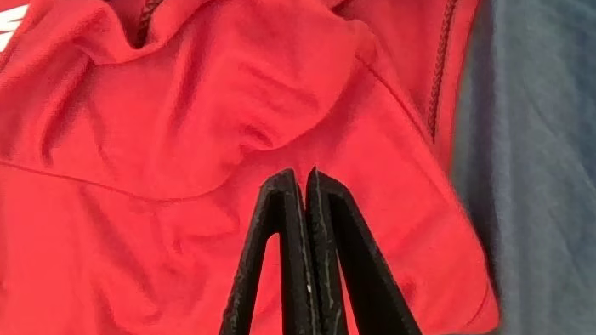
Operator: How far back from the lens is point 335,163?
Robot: Looks like 23.3cm.
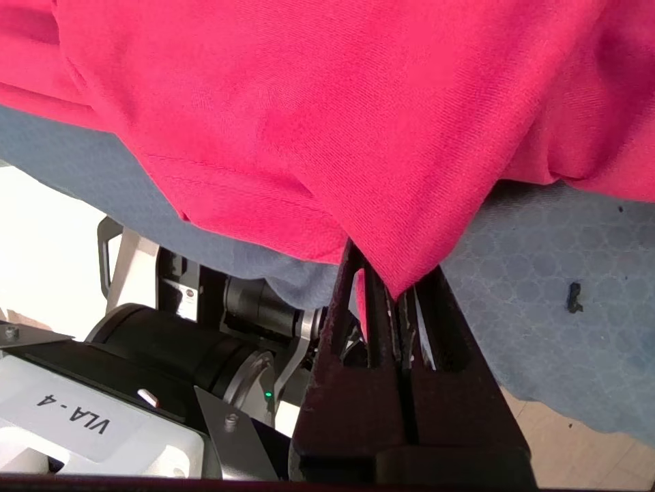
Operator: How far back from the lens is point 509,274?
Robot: Looks like 15.4cm.
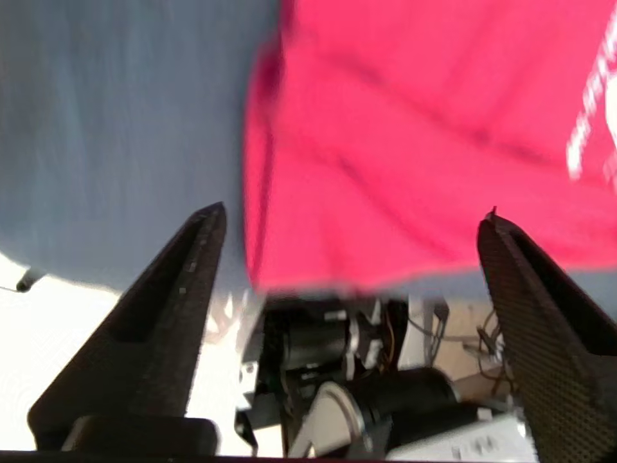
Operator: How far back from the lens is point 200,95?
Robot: Looks like 16.9cm.
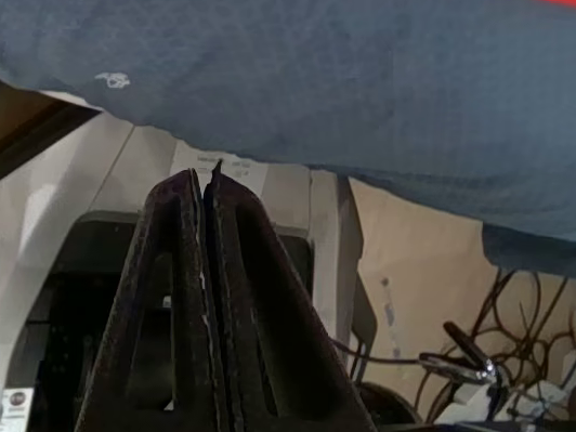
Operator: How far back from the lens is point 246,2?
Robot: Looks like 22.4cm.
